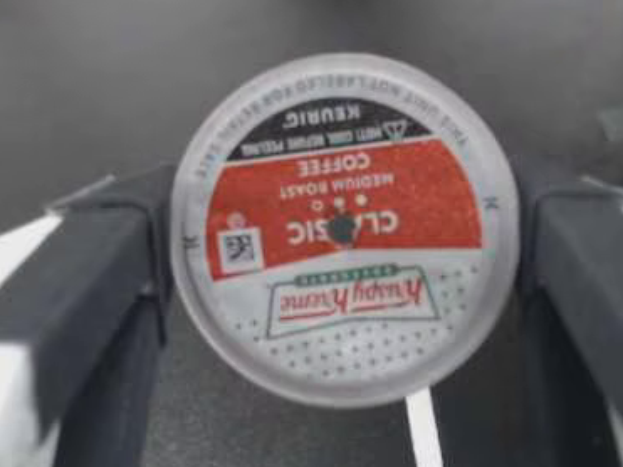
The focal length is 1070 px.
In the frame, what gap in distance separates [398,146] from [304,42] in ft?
1.44

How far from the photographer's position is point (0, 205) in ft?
1.70

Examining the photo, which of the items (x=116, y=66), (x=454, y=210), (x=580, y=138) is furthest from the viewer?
(x=116, y=66)

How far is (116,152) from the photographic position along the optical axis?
52.2cm

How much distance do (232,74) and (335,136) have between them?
17.08 inches

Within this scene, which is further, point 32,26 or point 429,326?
point 32,26

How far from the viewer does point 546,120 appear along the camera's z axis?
0.47 metres

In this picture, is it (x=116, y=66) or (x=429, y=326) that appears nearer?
(x=429, y=326)

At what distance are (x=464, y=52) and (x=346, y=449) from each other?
21.3 cm

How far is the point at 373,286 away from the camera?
114 millimetres

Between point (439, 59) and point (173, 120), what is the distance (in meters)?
0.13

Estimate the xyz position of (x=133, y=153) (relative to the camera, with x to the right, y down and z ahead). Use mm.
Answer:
(-86, -39, 519)

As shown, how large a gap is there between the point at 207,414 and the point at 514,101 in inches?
7.69

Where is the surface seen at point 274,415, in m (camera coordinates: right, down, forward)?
(-0.014, 0.068, 0.403)

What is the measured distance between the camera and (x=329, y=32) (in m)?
0.54

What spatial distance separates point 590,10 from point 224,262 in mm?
430

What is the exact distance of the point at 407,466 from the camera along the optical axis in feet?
1.23

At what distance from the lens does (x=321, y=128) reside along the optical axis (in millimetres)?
114

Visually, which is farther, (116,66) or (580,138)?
(116,66)

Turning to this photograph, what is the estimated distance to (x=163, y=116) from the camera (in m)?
0.53

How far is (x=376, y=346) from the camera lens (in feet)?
0.37

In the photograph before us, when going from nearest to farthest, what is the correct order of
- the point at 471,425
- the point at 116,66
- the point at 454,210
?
the point at 454,210 → the point at 471,425 → the point at 116,66

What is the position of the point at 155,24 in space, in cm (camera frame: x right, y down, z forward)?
(-8.6, -11.5, 58.5)
